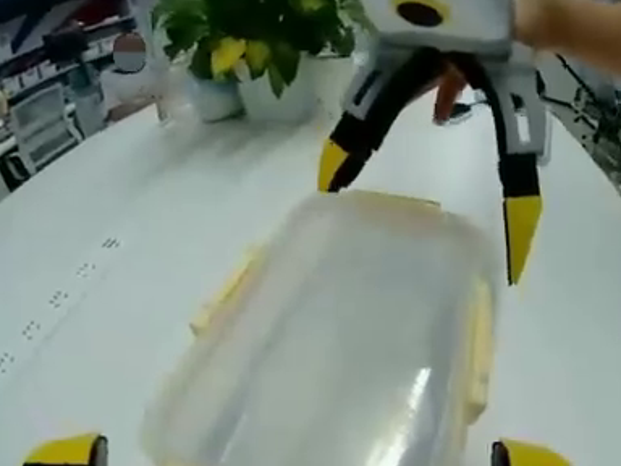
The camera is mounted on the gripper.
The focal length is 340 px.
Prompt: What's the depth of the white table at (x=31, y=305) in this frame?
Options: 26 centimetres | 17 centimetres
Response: 26 centimetres

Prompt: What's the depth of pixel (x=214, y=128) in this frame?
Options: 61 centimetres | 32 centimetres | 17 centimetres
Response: 61 centimetres

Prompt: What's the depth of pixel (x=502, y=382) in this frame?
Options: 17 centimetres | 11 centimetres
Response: 17 centimetres

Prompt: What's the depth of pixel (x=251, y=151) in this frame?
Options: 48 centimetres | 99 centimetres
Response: 48 centimetres

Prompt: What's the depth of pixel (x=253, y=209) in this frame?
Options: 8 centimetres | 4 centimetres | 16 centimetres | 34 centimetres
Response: 34 centimetres

